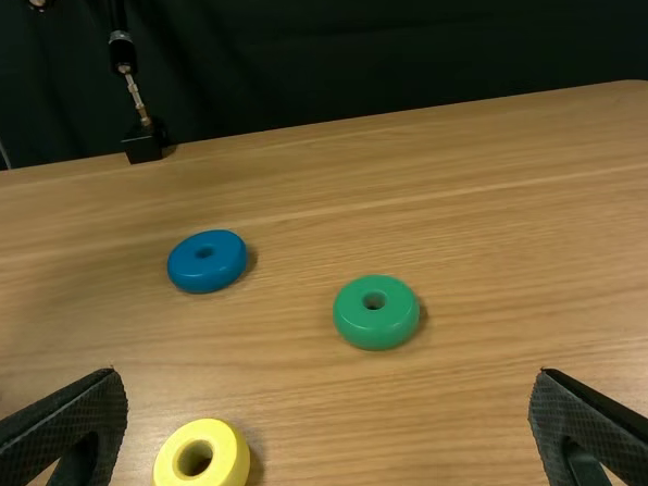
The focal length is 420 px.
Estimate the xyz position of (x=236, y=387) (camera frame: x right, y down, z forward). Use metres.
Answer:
(-0.055, 0.092, 0.268)

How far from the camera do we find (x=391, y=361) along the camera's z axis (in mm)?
269

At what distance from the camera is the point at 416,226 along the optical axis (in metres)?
0.378

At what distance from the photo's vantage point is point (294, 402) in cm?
25.4

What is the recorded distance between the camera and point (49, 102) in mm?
693

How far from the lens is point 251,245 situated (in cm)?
38.9

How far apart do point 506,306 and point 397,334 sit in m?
0.085

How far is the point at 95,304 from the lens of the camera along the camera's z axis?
0.351 meters

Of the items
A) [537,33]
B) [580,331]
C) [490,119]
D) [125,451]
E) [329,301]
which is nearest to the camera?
[125,451]

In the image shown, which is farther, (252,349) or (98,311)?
(98,311)

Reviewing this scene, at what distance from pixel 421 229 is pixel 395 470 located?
20.9cm

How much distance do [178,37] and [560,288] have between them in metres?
0.632

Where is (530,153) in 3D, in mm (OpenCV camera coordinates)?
(225, -97, 456)

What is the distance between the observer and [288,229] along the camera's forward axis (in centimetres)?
40.1

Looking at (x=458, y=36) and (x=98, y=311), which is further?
(x=458, y=36)

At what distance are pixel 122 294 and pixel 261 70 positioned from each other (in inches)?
17.78

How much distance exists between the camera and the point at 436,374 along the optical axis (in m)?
0.257

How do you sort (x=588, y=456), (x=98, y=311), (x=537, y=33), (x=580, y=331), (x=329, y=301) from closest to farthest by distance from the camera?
(x=588, y=456) → (x=580, y=331) → (x=329, y=301) → (x=98, y=311) → (x=537, y=33)

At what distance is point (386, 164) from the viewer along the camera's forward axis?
0.478 metres

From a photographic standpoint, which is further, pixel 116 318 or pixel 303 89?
pixel 303 89

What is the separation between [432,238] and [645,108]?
0.372 metres

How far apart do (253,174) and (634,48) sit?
1.956ft

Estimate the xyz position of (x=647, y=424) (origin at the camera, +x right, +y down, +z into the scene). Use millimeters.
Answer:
(51, 29, 66)
